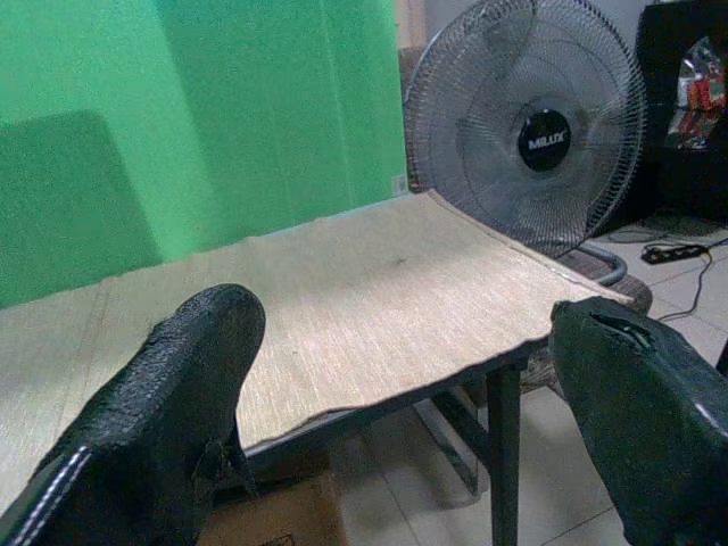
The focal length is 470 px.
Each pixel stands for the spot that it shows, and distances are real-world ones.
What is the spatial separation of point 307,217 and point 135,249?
20.8cm

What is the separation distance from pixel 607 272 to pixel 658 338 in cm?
91.9

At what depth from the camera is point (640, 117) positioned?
0.79m

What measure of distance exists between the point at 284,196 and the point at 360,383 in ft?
1.06

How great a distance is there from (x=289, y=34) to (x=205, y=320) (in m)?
0.51

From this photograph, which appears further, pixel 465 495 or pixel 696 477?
pixel 465 495

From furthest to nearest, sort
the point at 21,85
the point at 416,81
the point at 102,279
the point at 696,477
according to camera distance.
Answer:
the point at 416,81 → the point at 102,279 → the point at 21,85 → the point at 696,477

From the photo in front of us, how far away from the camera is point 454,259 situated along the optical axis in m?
0.47

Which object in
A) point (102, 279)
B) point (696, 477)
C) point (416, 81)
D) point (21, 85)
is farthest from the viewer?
point (416, 81)

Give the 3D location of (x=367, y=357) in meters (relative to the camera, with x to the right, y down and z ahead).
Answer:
(0.000, 0.064, 0.351)

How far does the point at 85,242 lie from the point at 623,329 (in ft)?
1.90

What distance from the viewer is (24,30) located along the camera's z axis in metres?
0.43

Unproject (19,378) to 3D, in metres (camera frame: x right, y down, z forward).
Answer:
(-0.302, 0.092, 0.404)

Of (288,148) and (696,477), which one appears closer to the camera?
(696,477)

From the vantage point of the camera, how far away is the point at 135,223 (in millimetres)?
537

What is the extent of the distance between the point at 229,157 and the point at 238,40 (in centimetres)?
12.5

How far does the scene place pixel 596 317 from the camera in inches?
3.38

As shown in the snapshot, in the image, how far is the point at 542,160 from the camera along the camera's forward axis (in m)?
0.73

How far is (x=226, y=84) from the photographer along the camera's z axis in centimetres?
50.8

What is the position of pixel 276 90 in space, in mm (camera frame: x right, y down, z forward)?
(-103, -207, 528)

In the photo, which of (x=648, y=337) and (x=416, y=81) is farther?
(x=416, y=81)

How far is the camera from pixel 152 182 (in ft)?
1.72

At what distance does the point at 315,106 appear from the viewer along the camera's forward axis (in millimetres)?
549
